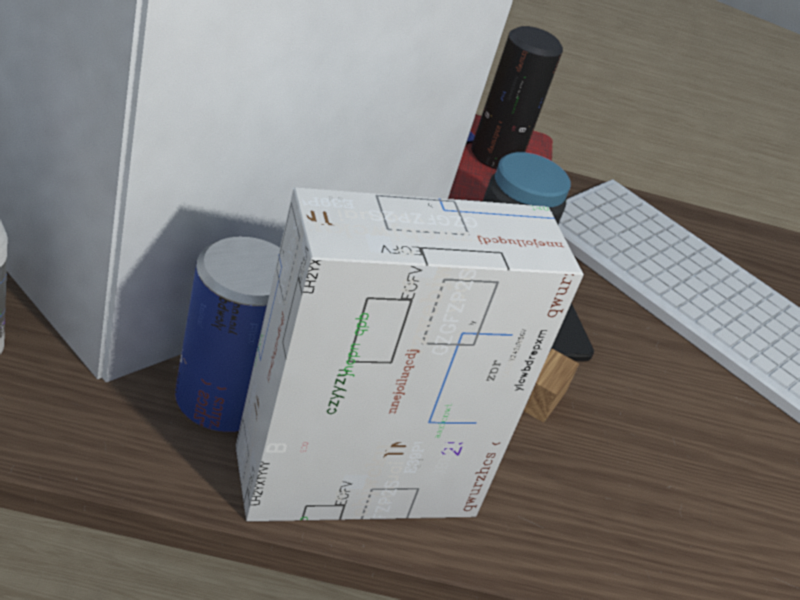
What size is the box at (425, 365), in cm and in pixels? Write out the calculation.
Physical size ~ 16.9 cm
Endpoints: (257, 353), (538, 374)
Size in pixels = sqrt((538 - 257)**2 + (374 - 353)**2) = 282 px
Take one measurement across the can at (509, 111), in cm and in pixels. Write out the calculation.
Physical size ~ 13.9 cm
Endpoints: (490, 166), (540, 29)
Size in pixels = sqrt((540 - 490)**2 + (166 - 29)**2) = 146 px
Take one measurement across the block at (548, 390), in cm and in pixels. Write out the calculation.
Physical size ~ 5.4 cm
Endpoints: (536, 417), (564, 356)
Size in pixels = sqrt((564 - 536)**2 + (417 - 356)**2) = 67 px
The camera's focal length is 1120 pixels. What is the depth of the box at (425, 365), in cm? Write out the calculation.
Depth = focal length * physical size / size in pixels = 1120 * 16.9 / 282 = 67.1 cm
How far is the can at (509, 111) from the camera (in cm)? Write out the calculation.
Depth = focal length * physical size / size in pixels = 1120 * 13.9 / 146 = 106.6 cm
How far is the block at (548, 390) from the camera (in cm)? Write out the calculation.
Depth = focal length * physical size / size in pixels = 1120 * 5.4 / 67 = 90.3 cm
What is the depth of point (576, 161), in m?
2.950
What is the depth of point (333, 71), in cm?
72.3
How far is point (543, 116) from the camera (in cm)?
310.0
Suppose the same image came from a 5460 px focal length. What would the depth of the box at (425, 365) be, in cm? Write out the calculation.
Depth = focal length * physical size / size in pixels = 5460 * 16.9 / 282 = 327.2 cm
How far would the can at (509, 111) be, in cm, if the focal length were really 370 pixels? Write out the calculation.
Depth = focal length * physical size / size in pixels = 370 * 13.9 / 146 = 35.2 cm
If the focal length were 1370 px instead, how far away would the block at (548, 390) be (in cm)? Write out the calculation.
Depth = focal length * physical size / size in pixels = 1370 * 5.4 / 67 = 110.4 cm
